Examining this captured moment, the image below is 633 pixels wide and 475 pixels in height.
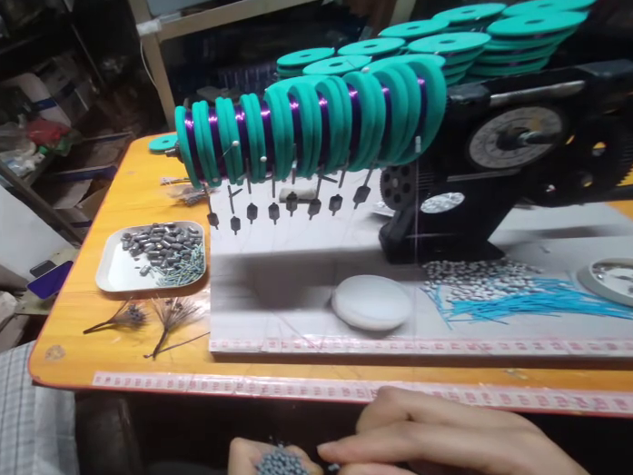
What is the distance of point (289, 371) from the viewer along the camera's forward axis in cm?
24.8

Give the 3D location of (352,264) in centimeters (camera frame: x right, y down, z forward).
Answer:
(3.1, 3.6, 33.8)

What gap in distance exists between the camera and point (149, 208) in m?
0.398

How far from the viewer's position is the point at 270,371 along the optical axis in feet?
0.805

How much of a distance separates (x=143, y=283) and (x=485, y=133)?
1.083 feet

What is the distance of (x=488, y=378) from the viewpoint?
289mm

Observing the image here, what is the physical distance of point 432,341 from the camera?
286 mm

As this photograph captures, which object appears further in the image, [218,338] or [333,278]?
[333,278]

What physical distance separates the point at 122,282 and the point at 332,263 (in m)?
0.239

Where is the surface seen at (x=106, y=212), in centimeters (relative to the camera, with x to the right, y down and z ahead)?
(-31.6, -5.8, 38.4)

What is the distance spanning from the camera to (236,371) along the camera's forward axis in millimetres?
241

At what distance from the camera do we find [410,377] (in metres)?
0.274

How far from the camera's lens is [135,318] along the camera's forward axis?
0.247 metres

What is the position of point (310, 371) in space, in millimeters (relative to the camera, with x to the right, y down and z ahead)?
(-4, 143, 250)

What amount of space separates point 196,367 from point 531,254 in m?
0.334

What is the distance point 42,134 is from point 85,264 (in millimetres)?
1026

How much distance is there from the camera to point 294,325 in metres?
0.272

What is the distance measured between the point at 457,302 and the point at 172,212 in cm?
33.6

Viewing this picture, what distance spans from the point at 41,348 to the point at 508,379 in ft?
1.339
